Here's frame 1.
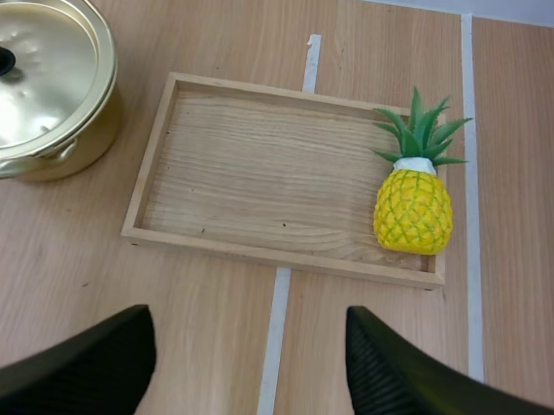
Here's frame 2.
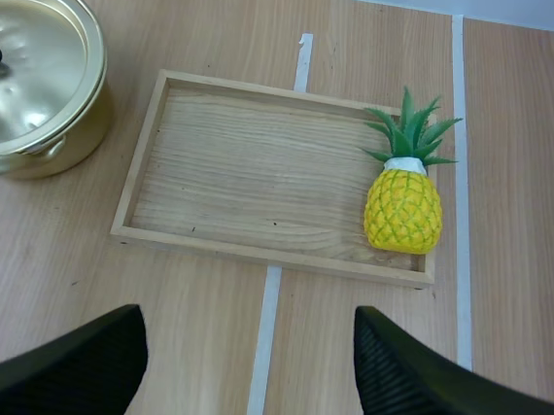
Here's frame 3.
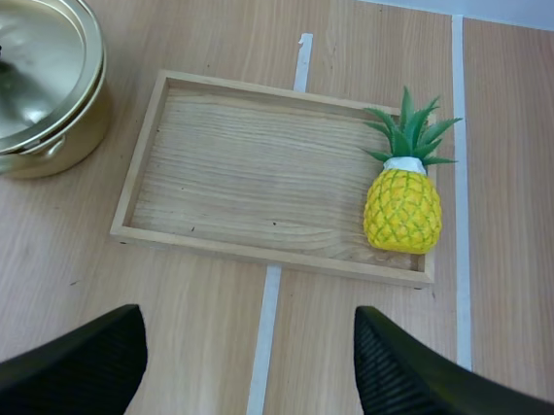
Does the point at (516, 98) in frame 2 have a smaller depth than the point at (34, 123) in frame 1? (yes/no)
no
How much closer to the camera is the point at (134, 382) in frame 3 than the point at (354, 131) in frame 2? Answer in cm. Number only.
24.8
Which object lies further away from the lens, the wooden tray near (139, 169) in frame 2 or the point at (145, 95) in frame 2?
point at (145, 95) in frame 2
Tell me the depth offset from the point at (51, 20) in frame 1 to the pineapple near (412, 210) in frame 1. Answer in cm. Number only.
-4.3
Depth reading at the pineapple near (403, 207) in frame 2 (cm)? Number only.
27.4
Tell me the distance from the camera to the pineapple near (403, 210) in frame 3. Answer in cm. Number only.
27.3
